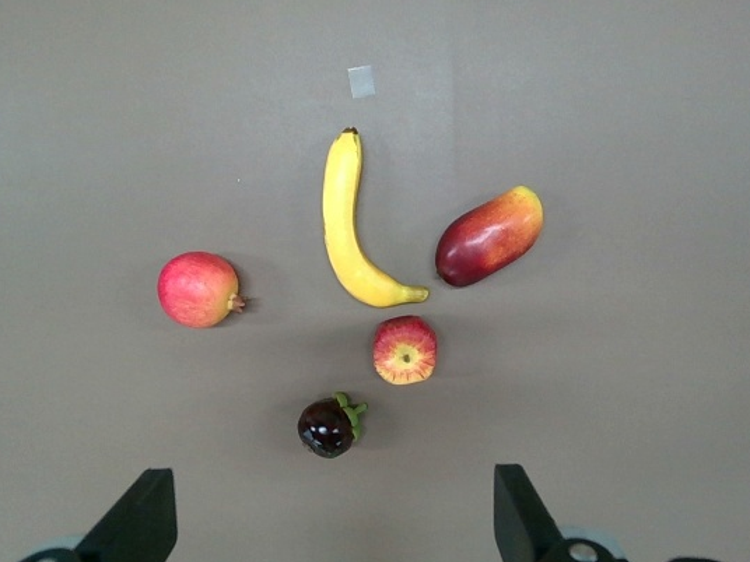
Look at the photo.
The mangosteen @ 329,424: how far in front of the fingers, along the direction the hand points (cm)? 37.3 centimeters
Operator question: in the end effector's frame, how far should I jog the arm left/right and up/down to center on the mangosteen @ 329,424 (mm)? 34 millimeters left, 122 millimeters down
